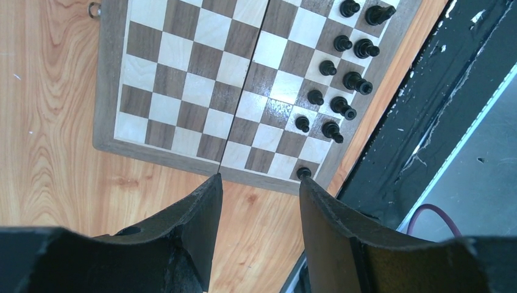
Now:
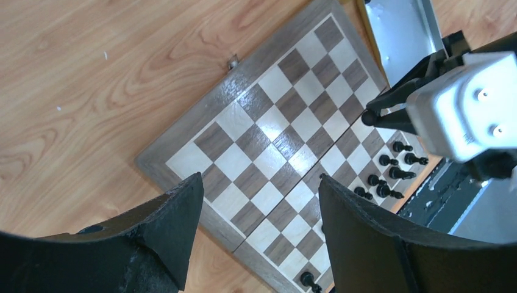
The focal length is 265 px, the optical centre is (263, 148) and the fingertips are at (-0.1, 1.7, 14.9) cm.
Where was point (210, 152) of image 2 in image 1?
[139, 112]
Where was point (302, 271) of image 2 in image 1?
[295, 169]
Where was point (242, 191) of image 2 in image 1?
[190, 129]
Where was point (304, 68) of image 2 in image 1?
out of view
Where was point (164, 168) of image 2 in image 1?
[116, 142]
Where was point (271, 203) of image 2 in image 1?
[225, 126]
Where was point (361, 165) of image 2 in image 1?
[314, 33]
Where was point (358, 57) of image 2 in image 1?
out of view
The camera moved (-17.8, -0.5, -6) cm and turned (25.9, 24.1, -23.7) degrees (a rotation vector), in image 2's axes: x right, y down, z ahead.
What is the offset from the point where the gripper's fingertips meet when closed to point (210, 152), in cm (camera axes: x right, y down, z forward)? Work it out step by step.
In image 1: (139, 112)
Lens distortion: small
Corrected for the turn = (139, 112) rotated by (-25.9, -24.1, 23.7) degrees = (-29, 147)
Parallax in x = -29 − 210 = -239 px
Pixels from centre = -29 − 263 = -292 px
Depth = (focal length × move right − pixels from centre × move ahead) ÷ parallax = (265 × (-17.8) − (-292) × (-6)) ÷ (-239) = (-4717 − 1752) ÷ (-239) = -6469 ÷ (-239) = 27.1 cm
Right of the camera = (x − centre x) × depth ÷ focal length = (210 − 263) × 27.1 ÷ 265 = -5.4 cm
Down from the camera = (y − centre y) × depth ÷ focal length = (152 − 148) × 27.1 ÷ 265 = 0.4 cm
From the fingertips = (right, down, depth) − fingertips = (-5.4, 0.4, 27.1) − (-0.1, 1.7, 14.9) = (-5.3, -1.3, 12.2) cm
If I closed now, would that point be between the fingertips? no
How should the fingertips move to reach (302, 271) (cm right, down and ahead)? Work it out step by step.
In image 1: (295, 169)
Lens distortion: small
Corrected for the turn = (295, 169) rotated by (-25.9, -24.1, 23.7) degrees = (135, 294)
Parallax in x = 135 − 302 = -167 px
Pixels from centre = 135 − 263 = -128 px
Depth = (focal length × move right − pixels from centre × move ahead) ÷ parallax = (265 × (-17.8) − (-128) × (-6)) ÷ (-167) = (-4717 − 768) ÷ (-167) = -5485 ÷ (-167) = 32.8 cm
Right of the camera = (x − centre x) × depth ÷ focal length = (302 − 263) × 32.8 ÷ 265 = 4.8 cm
Down from the camera = (y − centre y) × depth ÷ focal length = (271 − 148) × 32.8 ÷ 265 = 15.2 cm
From the fingertips = (right, down, depth) − fingertips = (4.8, 15.2, 32.8) − (-0.1, 1.7, 14.9) = (4.9, 13.5, 17.9) cm
If I closed now, would that point be between the fingertips? no
